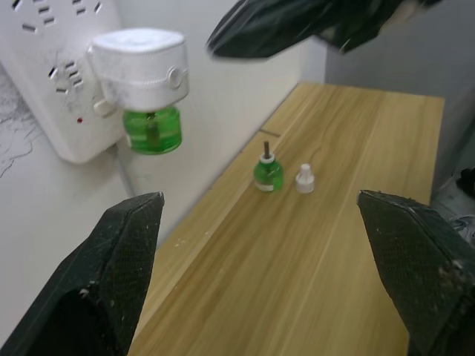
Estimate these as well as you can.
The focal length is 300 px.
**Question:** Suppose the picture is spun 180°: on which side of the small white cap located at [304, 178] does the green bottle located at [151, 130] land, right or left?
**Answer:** right

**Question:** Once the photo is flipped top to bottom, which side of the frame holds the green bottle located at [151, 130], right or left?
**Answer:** left

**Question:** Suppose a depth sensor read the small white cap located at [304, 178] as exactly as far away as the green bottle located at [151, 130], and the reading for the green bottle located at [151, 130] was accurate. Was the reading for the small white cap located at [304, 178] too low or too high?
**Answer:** too low

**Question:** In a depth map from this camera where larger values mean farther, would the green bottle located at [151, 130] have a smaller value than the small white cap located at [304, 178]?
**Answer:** yes

